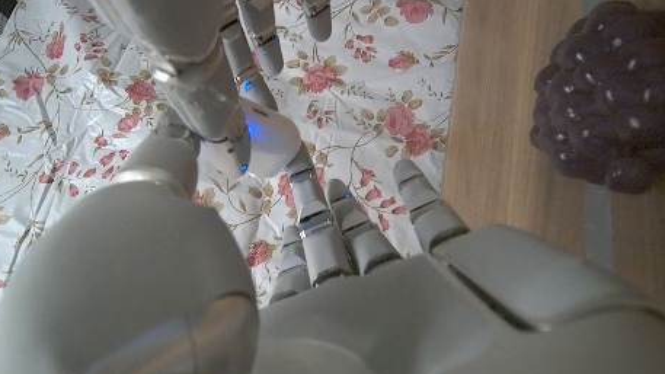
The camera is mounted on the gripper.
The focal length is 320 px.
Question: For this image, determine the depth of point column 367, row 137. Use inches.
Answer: approximately 21.9 inches

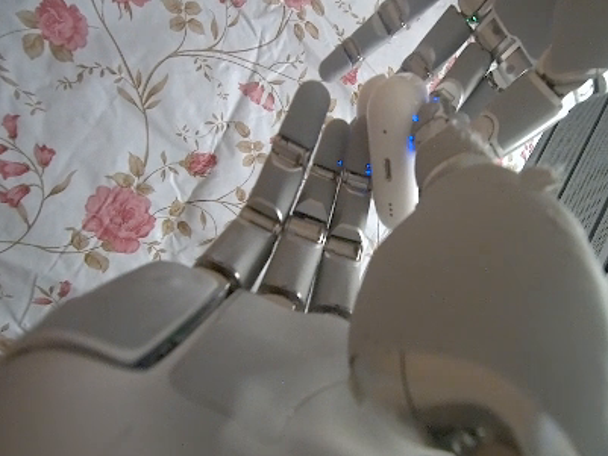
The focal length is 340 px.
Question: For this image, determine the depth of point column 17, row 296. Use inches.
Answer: approximately 19.0 inches

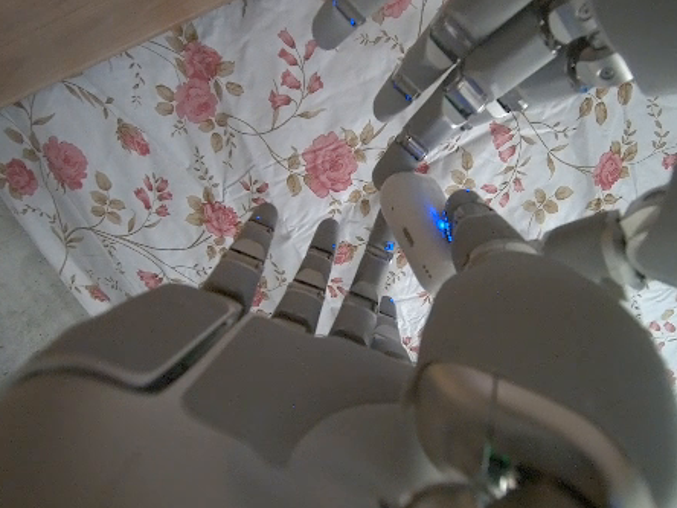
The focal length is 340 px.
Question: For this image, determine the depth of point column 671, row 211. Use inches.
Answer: approximately 2.9 inches

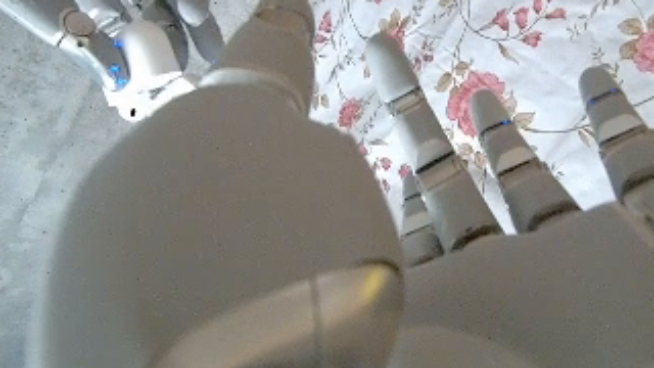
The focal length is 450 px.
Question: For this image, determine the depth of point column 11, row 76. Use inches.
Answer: approximately 34.7 inches

